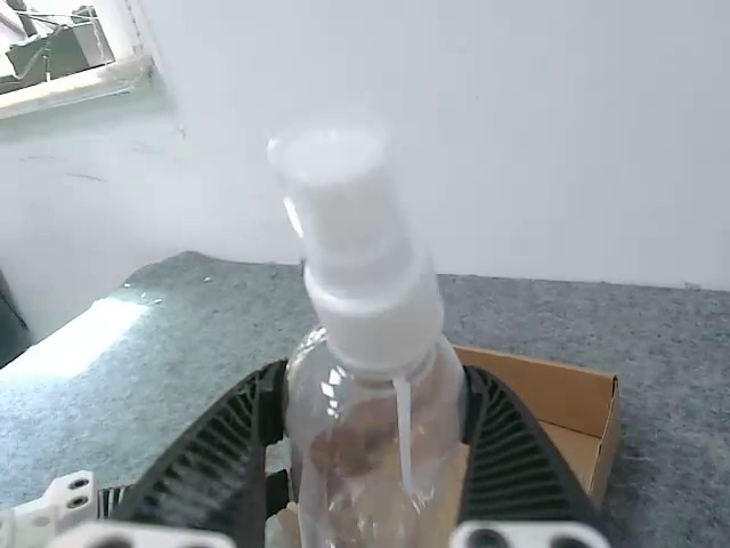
1. So is the box at [552, 395] further from the camera than 10 cm, would you say? Yes or no?
yes
2. How far is pixel [647, 256] away from the box at [552, 395]?
19.8 cm
3. If I'm looking through this camera, how far away is pixel [242, 42]?
53.3 cm
